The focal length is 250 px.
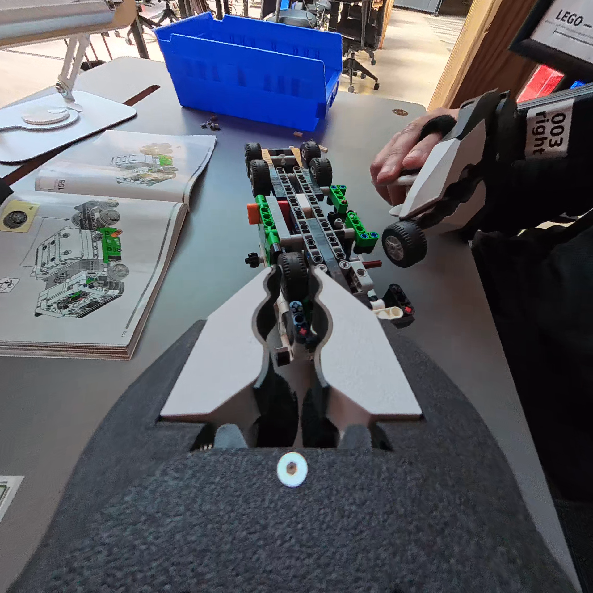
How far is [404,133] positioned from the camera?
20.5cm

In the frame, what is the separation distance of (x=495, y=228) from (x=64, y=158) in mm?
603

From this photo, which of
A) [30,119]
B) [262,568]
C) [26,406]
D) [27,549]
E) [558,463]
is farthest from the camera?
[30,119]

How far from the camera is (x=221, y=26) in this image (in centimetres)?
51.6

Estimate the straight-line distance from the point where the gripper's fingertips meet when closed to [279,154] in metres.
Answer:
0.137

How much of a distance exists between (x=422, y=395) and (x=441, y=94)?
1.000 meters

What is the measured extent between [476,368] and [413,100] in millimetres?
3639

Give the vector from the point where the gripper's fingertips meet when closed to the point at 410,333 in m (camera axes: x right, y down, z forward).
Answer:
(0.109, 0.049, 0.085)

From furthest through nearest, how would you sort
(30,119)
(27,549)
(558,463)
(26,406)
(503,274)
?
(30,119) → (503,274) → (558,463) → (26,406) → (27,549)

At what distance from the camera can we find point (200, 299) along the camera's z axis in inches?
9.39

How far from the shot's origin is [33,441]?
16.5cm

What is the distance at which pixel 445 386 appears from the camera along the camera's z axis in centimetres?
7.1

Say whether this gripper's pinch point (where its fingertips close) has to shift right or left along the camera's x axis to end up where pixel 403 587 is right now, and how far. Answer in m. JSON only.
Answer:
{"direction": "right", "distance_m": 0.016}

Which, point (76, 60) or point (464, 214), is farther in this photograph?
point (76, 60)

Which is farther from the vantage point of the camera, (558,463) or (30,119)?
(30,119)

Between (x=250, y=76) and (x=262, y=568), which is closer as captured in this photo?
(x=262, y=568)

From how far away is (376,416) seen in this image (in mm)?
63

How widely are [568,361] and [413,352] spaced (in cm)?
35.2

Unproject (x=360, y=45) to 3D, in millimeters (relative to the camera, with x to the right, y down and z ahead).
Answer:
(647, -2525, 2500)

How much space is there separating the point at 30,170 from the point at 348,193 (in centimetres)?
43.1

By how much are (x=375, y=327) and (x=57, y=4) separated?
0.510 meters

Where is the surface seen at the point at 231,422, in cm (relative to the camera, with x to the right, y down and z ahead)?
(-1.7, 3.3, 6.5)

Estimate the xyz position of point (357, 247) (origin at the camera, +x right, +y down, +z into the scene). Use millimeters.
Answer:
(45, -36, 183)

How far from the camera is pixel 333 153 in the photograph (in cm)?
42.5

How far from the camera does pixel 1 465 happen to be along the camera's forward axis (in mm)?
157

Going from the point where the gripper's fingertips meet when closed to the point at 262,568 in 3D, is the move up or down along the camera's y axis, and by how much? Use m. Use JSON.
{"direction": "down", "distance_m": 0.056}

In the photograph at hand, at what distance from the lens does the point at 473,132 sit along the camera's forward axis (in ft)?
0.563
